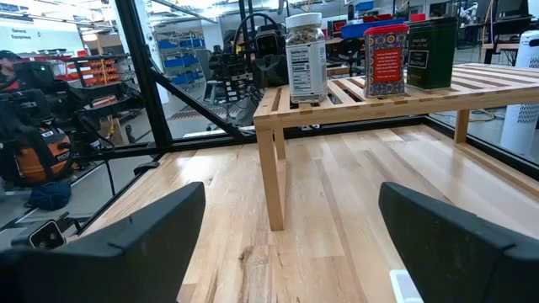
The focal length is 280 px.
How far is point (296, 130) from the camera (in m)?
0.77
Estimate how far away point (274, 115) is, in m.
0.33
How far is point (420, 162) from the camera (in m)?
0.52
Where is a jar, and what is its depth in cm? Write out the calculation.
Position in the image: (306, 39)
Edge pixels: (287, 59), (324, 57)
Apparent size = √((324 − 287)² + (59 − 57)²) = 37 px
Physical size ≈ 4.7 cm
Depth = focal length × physical size / apparent size = 280 × 4.7 / 37 = 35.6 cm
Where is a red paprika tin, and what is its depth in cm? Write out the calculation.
Position in the image: (384, 37)
Edge pixels: (386, 26), (386, 95)
Apparent size = 95 − 26 = 69 px
Physical size ≈ 7.9 cm
Depth = focal length × physical size / apparent size = 280 × 7.9 / 69 = 32.1 cm
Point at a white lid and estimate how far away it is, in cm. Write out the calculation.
Position in the image: (312, 18)
Edge pixels: (285, 21), (321, 17)
Apparent size = √((321 − 285)² + (21 − 17)²) = 36 px
Physical size ≈ 4.4 cm
Depth = focal length × physical size / apparent size = 280 × 4.4 / 36 = 34.2 cm
